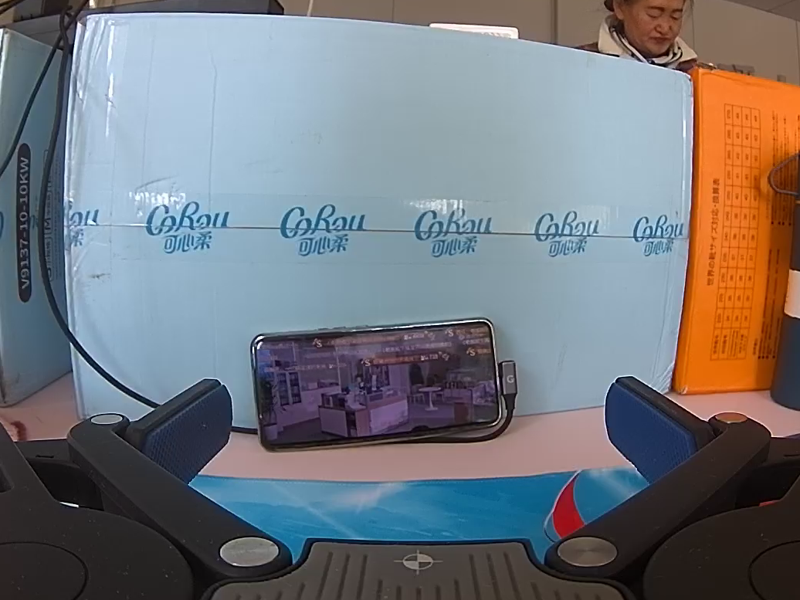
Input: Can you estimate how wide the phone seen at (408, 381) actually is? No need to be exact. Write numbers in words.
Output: Eight centimetres
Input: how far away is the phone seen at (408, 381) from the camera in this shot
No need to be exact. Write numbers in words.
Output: Thirty-seven centimetres
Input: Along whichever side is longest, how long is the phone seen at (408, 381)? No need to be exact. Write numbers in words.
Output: Sixteen centimetres
